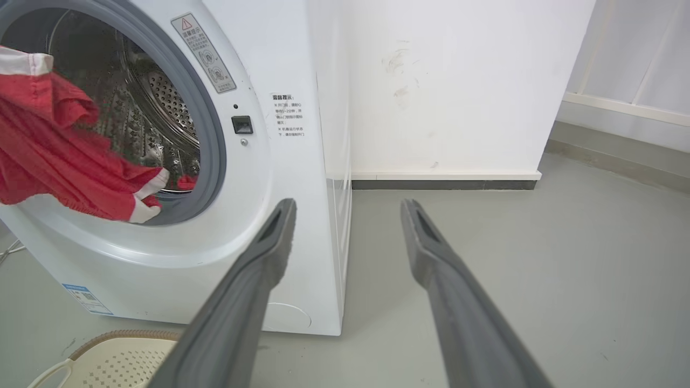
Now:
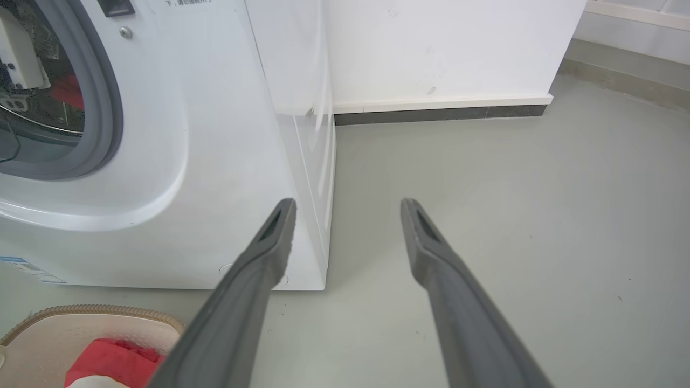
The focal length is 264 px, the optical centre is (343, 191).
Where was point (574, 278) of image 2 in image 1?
[564, 336]
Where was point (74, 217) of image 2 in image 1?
[151, 255]
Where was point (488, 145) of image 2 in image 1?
[485, 213]
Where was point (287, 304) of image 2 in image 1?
[306, 348]
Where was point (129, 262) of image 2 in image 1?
[181, 296]
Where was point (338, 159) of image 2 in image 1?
[354, 220]
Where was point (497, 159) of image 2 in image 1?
[493, 226]
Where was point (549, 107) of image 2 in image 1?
[539, 182]
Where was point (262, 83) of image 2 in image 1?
[323, 176]
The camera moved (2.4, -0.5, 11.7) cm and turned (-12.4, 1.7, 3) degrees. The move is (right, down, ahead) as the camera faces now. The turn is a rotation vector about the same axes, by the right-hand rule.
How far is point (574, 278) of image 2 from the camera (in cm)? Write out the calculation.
Match in image 1: (564, 336)
Lens distortion: too large to triangulate
Estimated depth ≈ 47.9 cm
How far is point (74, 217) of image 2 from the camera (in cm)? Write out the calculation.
Match in image 1: (151, 255)
Lens distortion: too large to triangulate
Estimated depth ≈ 35.7 cm
